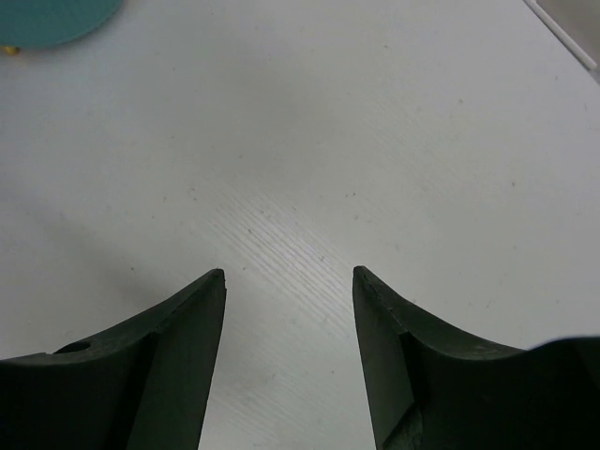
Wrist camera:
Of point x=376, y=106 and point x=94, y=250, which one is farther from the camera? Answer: point x=376, y=106
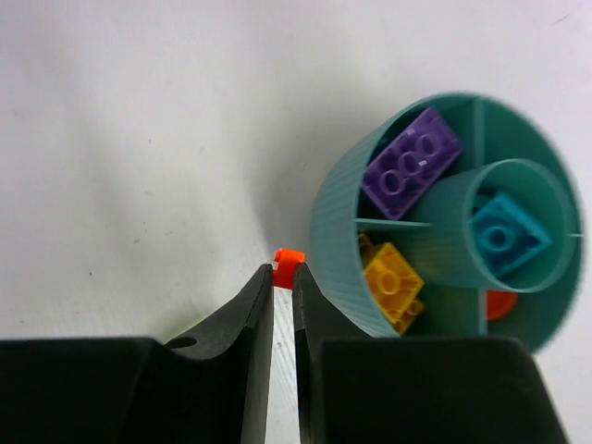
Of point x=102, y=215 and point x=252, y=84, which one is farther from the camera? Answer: point x=252, y=84
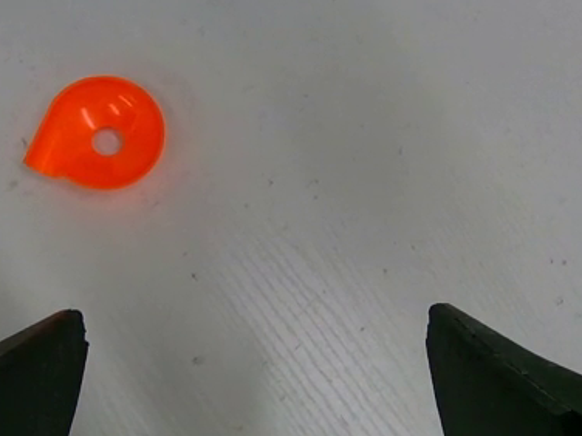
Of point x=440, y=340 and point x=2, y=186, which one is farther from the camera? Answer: point x=2, y=186
